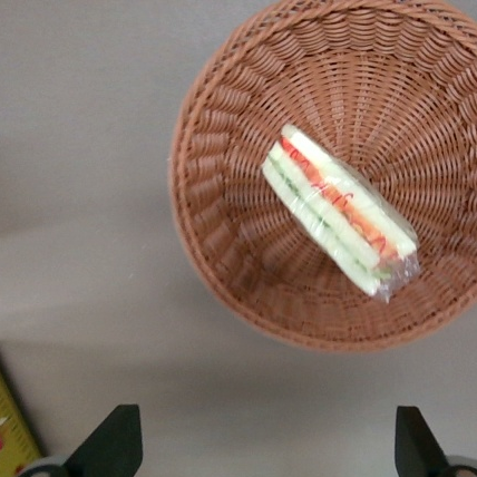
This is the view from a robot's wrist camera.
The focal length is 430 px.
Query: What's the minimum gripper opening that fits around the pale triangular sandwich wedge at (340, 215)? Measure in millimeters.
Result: 56 mm
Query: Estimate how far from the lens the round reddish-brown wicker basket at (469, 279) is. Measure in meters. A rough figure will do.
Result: 0.38 m
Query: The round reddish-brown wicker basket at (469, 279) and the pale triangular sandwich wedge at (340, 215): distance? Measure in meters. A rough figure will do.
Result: 0.15 m
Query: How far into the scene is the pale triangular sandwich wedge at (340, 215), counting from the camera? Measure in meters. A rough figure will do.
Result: 0.31 m
